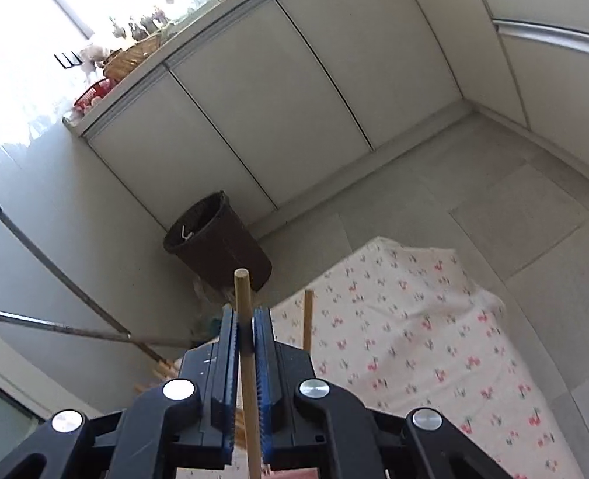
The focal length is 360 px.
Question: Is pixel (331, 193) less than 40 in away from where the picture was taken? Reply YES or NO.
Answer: NO

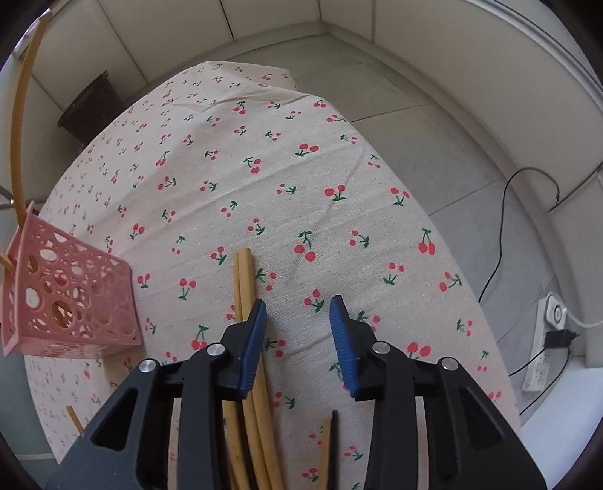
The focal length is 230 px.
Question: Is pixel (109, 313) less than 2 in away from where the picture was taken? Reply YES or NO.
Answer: NO

